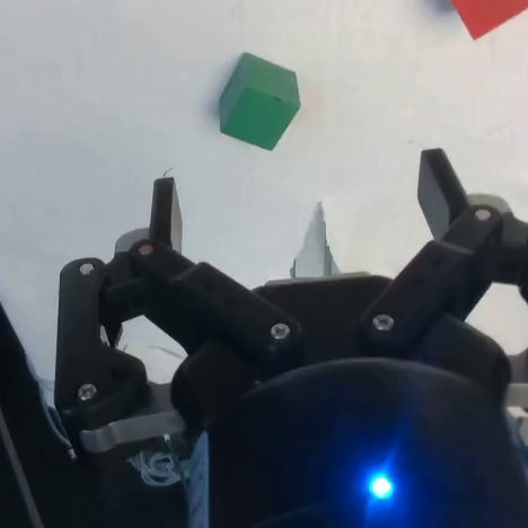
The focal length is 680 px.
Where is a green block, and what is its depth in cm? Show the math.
Position in the image: (261, 96)
Endpoints: (244, 140), (275, 65)
Apparent size = sqrt((275 - 244)^2 + (140 - 65)^2) = 81 px
True size: about 6.6 cm
Distance = focal length * true size / apparent size = 680 * 6.6 / 81 = 55.4 cm
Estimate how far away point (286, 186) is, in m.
0.673
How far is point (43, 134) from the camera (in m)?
0.637
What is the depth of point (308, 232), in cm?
71.8
